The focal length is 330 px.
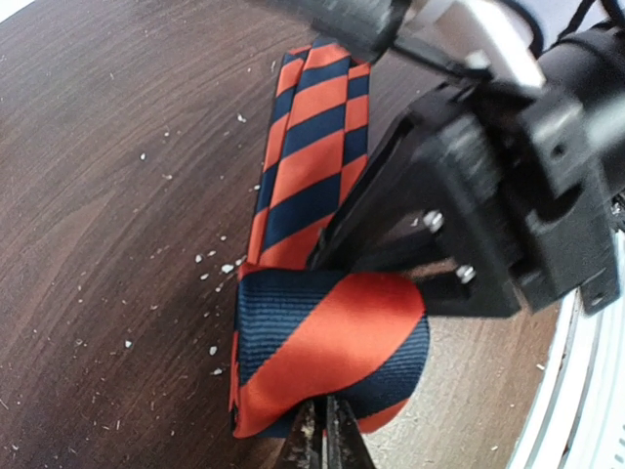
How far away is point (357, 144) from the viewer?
190 mm

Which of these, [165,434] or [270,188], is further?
[270,188]

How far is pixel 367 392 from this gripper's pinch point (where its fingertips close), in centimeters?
1.9

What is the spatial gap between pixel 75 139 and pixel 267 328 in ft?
0.656

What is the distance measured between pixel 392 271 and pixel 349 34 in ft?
0.296

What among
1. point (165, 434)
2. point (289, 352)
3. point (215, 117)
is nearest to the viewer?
point (289, 352)

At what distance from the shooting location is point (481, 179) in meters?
0.074

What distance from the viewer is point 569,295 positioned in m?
0.185

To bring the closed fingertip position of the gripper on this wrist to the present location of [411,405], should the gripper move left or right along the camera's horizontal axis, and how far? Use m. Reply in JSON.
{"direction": "right", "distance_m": 0.042}

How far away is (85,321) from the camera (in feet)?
0.424

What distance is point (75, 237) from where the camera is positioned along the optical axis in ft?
0.477

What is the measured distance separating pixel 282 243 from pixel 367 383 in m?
0.088

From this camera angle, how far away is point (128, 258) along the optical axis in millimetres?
147

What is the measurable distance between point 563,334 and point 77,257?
0.972 ft

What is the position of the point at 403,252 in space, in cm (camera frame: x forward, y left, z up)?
(13.1, -3.3, -0.4)

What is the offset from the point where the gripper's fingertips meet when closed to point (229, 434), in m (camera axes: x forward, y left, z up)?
(0.029, 0.041, -0.030)

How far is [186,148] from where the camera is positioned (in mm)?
181

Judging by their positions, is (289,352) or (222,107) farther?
(222,107)

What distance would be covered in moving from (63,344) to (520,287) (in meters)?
0.192

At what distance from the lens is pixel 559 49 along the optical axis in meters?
0.069

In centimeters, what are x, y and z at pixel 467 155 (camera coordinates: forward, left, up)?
(7.1, -3.5, 2.1)

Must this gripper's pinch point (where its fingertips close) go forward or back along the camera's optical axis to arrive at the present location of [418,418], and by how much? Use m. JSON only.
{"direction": "forward", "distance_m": 0.045}

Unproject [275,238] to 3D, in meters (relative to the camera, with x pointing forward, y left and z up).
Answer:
(0.156, 0.022, 0.002)

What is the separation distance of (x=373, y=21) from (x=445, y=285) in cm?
8.5

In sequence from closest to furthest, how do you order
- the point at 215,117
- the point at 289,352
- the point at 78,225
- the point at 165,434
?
the point at 289,352
the point at 165,434
the point at 78,225
the point at 215,117

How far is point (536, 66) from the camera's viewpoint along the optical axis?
68 millimetres

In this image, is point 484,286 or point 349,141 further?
point 349,141
